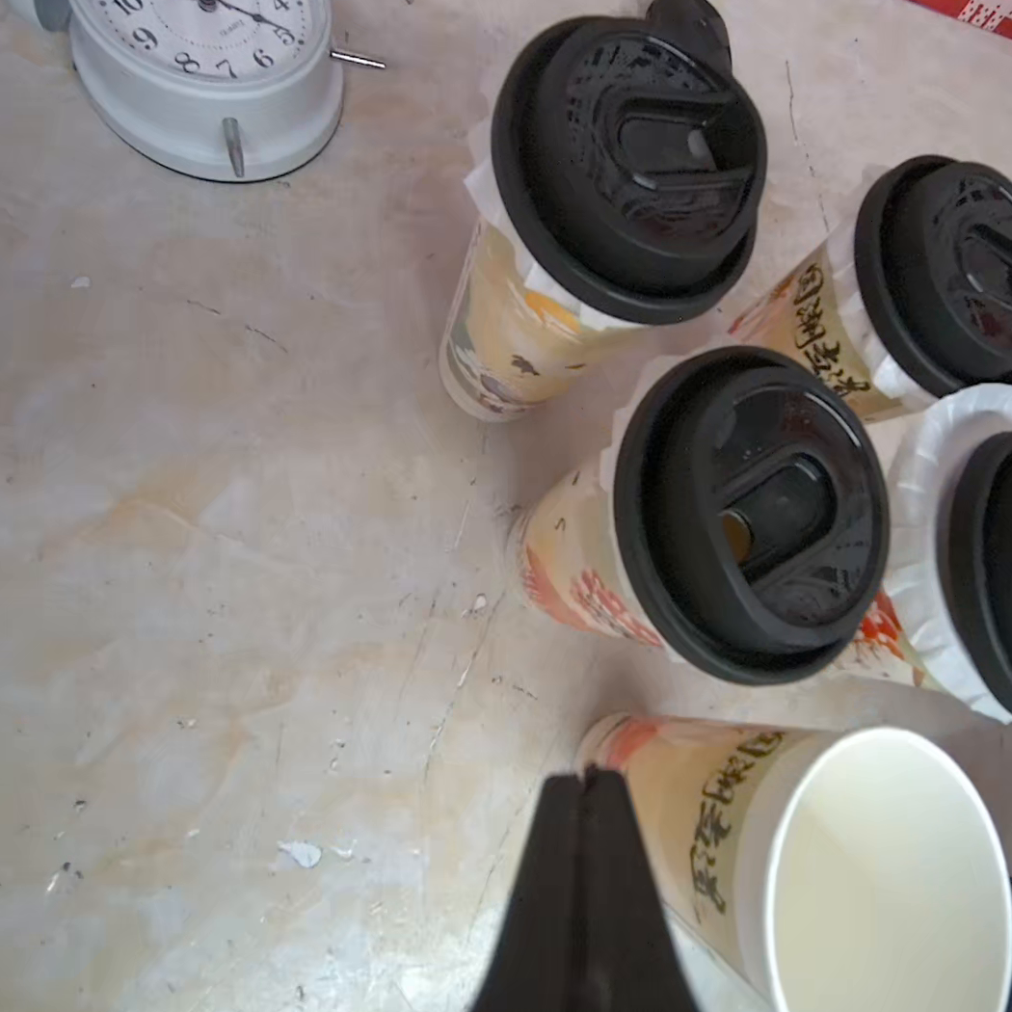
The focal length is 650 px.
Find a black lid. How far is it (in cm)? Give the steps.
Pixel: (752, 508)
Opposite edges: (751, 347), (751, 682)
Size in the image = 682 - 347 = 335 px
Physical size: about 8.7 cm
Depth = focal length * physical size / size in the image = 650 * 8.7 / 335 = 16.9 cm
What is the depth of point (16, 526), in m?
0.257
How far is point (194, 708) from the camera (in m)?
0.265
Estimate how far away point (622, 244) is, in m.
0.173
